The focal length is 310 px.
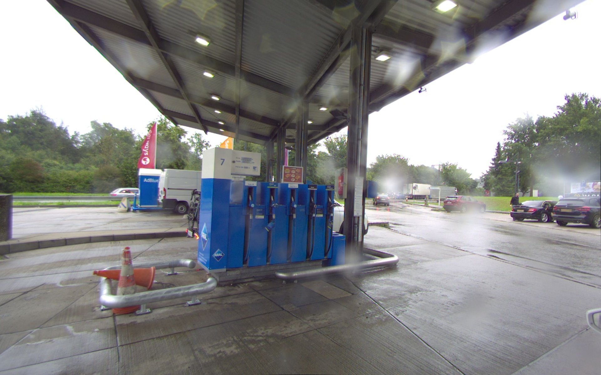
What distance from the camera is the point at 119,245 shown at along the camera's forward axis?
745 centimetres

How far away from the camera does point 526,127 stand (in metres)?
48.6

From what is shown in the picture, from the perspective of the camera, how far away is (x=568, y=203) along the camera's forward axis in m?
16.8

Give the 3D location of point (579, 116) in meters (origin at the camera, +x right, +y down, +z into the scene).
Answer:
(36.86, -9.38, 41.07)

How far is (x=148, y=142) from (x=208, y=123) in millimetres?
8292

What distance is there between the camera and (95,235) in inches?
319

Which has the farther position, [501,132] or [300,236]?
[501,132]

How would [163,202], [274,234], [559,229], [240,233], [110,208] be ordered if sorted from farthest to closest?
1. [110,208]
2. [163,202]
3. [559,229]
4. [274,234]
5. [240,233]

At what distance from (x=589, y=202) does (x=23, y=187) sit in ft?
161

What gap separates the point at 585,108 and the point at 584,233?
45322mm

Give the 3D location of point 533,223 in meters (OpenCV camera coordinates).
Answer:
(12.49, 1.77, 16.67)

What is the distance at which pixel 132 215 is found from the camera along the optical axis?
14713mm

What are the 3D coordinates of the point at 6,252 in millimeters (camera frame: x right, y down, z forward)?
(-6443, 1309, 6706)

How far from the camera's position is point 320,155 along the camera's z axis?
55573mm

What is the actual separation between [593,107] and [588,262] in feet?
155

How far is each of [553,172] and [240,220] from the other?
205 ft

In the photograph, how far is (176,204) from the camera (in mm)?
17130

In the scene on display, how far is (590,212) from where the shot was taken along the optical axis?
16.3m

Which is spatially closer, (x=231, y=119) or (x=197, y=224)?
(x=197, y=224)

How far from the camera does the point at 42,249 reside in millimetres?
6962

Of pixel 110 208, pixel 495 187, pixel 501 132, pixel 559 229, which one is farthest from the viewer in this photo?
pixel 501 132

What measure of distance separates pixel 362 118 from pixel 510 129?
59.1m

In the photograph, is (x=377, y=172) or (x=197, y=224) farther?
(x=377, y=172)
